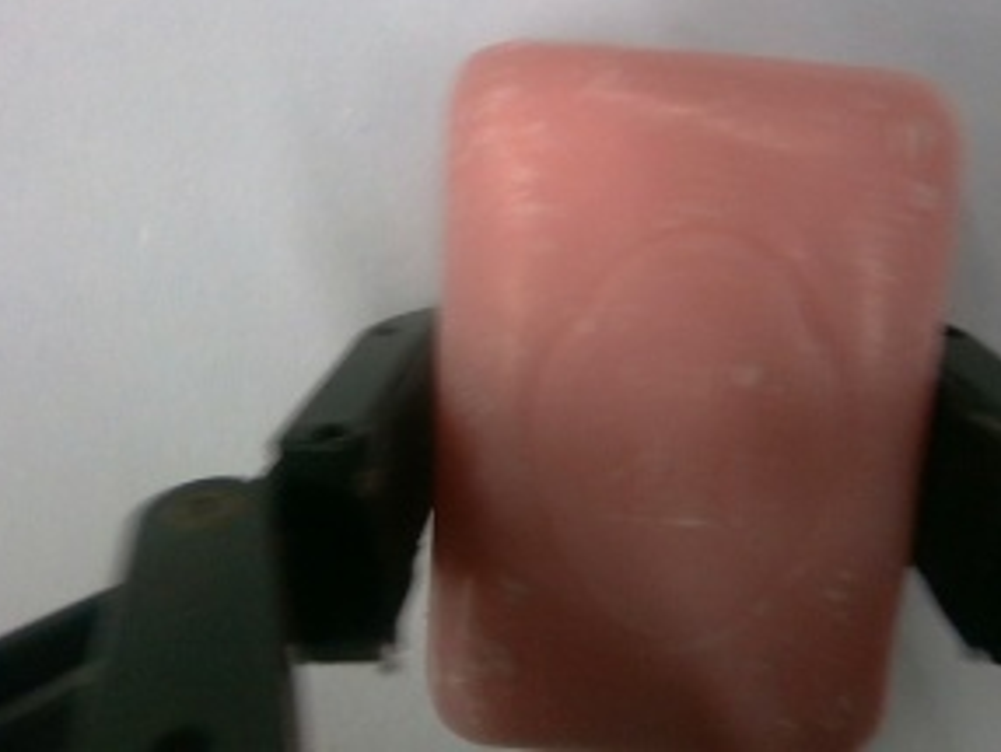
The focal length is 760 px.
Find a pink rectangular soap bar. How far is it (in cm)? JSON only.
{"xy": [701, 201], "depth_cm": 6.6}
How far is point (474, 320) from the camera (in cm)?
6.9
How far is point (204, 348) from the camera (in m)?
0.109
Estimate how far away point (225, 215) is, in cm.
10.6
